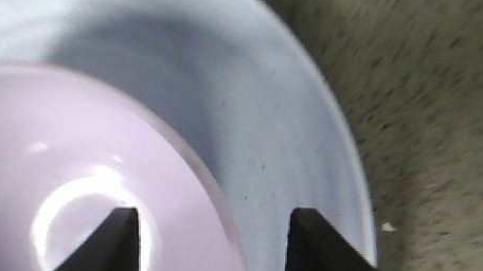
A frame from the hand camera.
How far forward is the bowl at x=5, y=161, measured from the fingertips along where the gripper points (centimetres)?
That'd be 6.7 centimetres.
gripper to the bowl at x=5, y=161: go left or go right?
The answer is left.
